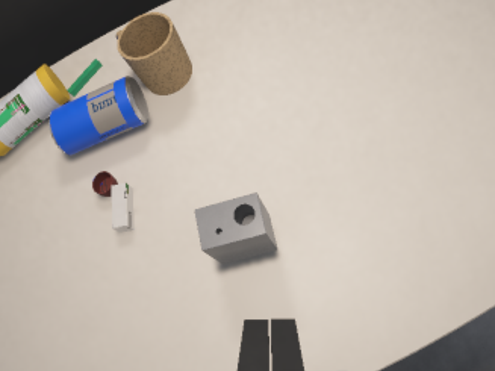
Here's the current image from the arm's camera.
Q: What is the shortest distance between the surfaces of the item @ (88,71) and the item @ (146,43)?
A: 6.0 cm
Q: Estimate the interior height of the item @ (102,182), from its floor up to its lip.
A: 1.7 cm
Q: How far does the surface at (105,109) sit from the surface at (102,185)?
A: 9.9 cm
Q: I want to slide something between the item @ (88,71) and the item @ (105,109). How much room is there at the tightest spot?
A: 4.8 cm
